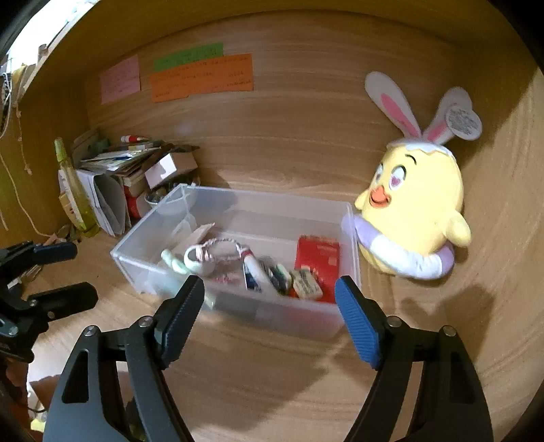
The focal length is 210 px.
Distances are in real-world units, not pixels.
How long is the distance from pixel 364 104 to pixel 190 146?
0.309 meters

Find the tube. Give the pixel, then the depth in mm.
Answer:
(254, 269), 244 mm

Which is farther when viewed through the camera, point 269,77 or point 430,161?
point 269,77

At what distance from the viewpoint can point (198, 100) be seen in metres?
0.302

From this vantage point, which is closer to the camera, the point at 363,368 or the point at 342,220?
the point at 363,368

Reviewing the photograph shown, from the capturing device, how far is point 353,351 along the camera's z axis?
0.178m

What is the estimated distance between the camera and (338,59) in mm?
217

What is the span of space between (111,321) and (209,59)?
414 millimetres

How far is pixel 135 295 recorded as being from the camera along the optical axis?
23.4 centimetres

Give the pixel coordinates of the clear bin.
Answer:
(306, 316)

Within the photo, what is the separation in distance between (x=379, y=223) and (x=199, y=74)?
1.156 ft

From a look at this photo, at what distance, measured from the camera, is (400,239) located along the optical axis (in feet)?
0.624

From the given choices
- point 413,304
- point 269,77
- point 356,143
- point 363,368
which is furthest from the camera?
point 356,143

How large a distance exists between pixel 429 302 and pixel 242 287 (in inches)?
10.11

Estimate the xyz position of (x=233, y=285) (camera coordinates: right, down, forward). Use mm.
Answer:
(-43, 73, 250)

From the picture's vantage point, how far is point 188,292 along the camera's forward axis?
0.303 feet

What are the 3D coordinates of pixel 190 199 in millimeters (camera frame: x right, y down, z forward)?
(-124, -43, 320)

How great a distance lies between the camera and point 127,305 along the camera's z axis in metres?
0.220

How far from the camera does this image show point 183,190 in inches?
12.19
